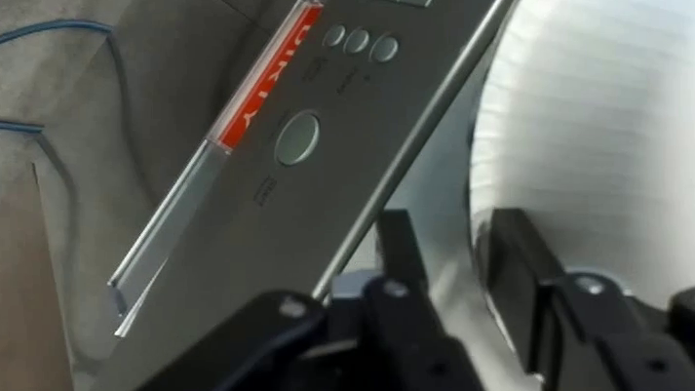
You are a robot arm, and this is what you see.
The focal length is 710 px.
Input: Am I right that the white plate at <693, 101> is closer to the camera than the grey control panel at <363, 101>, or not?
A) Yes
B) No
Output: A
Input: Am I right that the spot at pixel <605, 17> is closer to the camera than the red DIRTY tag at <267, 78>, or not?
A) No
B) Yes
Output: B
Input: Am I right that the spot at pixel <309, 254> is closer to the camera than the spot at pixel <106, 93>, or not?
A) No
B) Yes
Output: B
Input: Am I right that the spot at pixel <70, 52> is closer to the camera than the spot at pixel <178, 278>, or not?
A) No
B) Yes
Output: A
